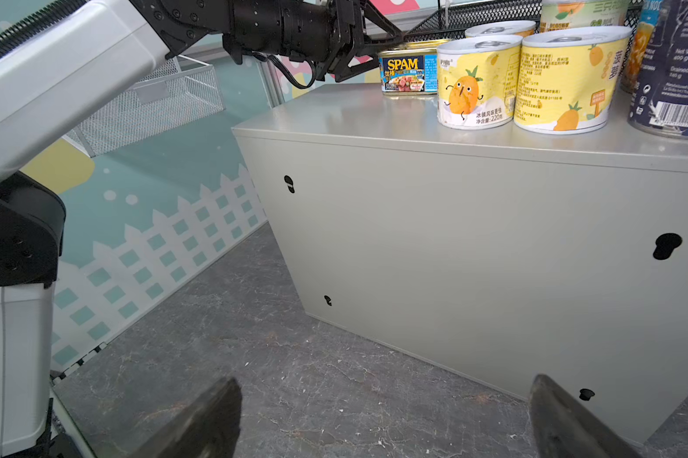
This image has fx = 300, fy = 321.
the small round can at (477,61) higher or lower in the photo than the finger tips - Higher.
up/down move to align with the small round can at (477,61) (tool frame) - Up: 9cm.
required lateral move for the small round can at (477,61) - Right.
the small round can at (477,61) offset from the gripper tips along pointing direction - 22cm.
